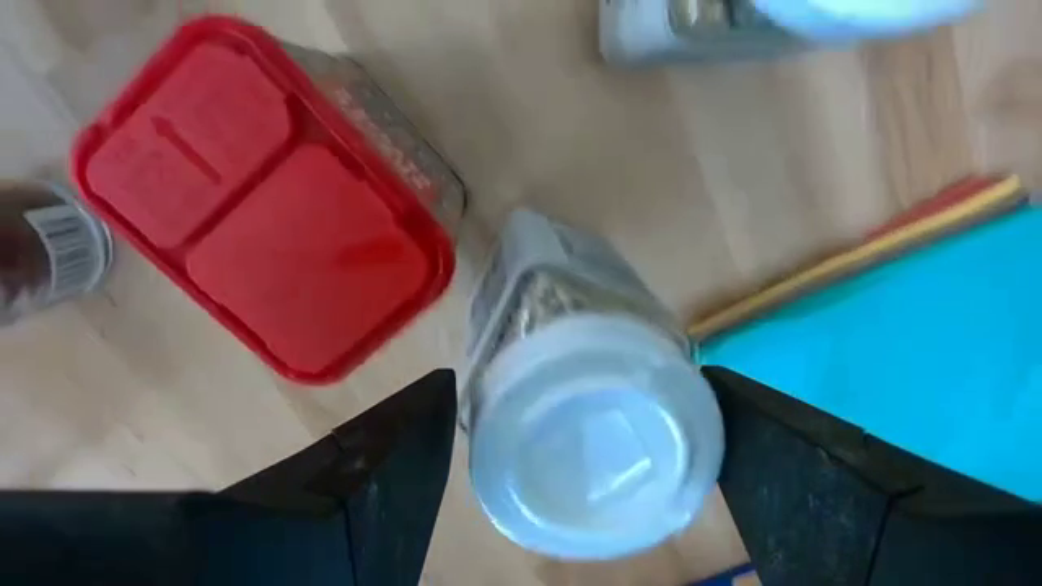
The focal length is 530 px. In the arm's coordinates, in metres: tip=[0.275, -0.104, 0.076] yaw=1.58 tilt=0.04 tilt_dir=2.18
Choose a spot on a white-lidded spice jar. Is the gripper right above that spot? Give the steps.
White-lidded spice jar: pixel (590, 438)
Spot straight below the gripper: (573, 389)
Error right in the image ≈ 0.001 m
Error up in the image ≈ 0.002 m
Image right, in the arm's axes = (cos(yaw), sin(yaw)) = (cos(1.58), sin(1.58)) = (-0.009, 1.000)
Image up, in the arm's axes = (-sin(yaw), cos(yaw)) = (-1.000, -0.009)
Move = error right × image right + error up × image up = 0.001 × (-0.009, 1.000) + 0.002 × (-1.000, -0.009) = (-0.002, 0.001) m
Goal = tip + move = (0.275, -0.104) + (-0.002, 0.001) = (0.273, -0.103) m
Distance to move = √((-0.002)² + 0.001²) = 0.002 m
Lined up (within 0.02 m)? 0.002 < 0.02, so yes
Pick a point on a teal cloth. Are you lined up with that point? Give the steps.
Teal cloth: pixel (912, 358)
Spot straight below the gripper: (573, 389)
Error right in the image ≈ 0.136 m
Error up in the image ≈ -0.031 m, after correcting for the viewing angle (in raw pixels, the point is above the landing spot)
Image right, in the arm's axes = (cos(yaw), sin(yaw)) = (cos(1.58), sin(1.58)) = (-0.009, 1.000)
Image up, in the arm's axes = (-sin(yaw), cos(yaw)) = (-1.000, -0.009)
Move = error right × image right + error up × image up = 0.136 × (-0.009, 1.000) + (-0.031) × (-1.000, -0.009) = (0.030, 0.136) m
Goal = tip + move = (0.275, -0.104) + (0.030, 0.136) = (0.305, 0.032) m
Distance to move = √(0.030² + 0.136²) = 0.139 m
Lined up (within 0.02 m)? 0.139 ≥ 0.02, so no
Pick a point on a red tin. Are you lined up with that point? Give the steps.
Red tin: pixel (261, 194)
Spot straight below the gripper: (573, 389)
Error right in the image ≈ -0.058 m
Error up in the image ≈ 0.041 m
Image right, in the arm's axes = (cos(yaw), sin(yaw)) = (cos(1.58), sin(1.58)) = (-0.009, 1.000)
Image up, in the arm's axes = (-sin(yaw), cos(yaw)) = (-1.000, -0.009)
Move = error right × image right + error up × image up = -0.058 × (-0.009, 1.000) + 0.041 × (-1.000, -0.009) = (-0.040, -0.058) m
Goal = tip + move = (0.275, -0.104) + (-0.040, -0.058) = (0.235, -0.162) m
Distance to move = √((-0.040)² + (-0.058)²) = 0.070 m
Lined up (within 0.02 m)? 0.070 ≥ 0.02, so no
